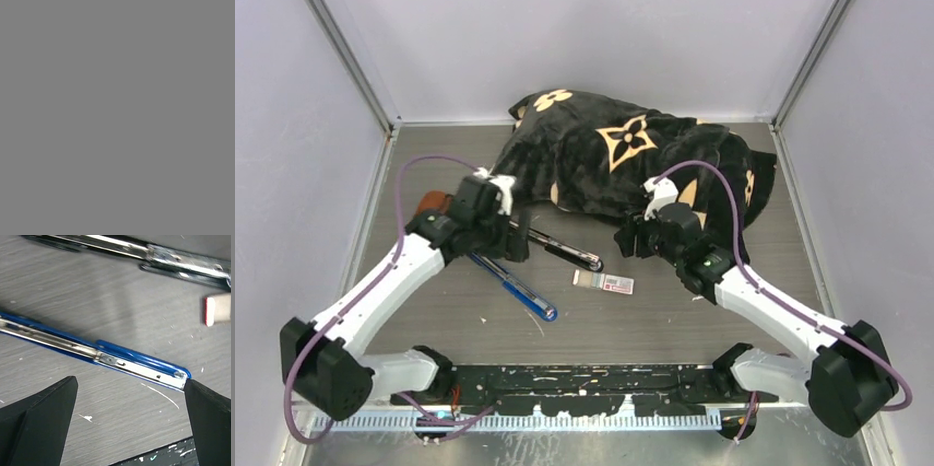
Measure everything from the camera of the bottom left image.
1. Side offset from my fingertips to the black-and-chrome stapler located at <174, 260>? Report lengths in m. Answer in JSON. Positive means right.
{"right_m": 0.051}
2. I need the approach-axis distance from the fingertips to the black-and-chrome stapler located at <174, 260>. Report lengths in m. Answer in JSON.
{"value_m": 0.158}
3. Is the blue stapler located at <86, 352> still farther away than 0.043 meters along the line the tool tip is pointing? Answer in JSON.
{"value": true}
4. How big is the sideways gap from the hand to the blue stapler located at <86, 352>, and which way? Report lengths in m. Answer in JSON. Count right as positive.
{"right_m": -0.056}
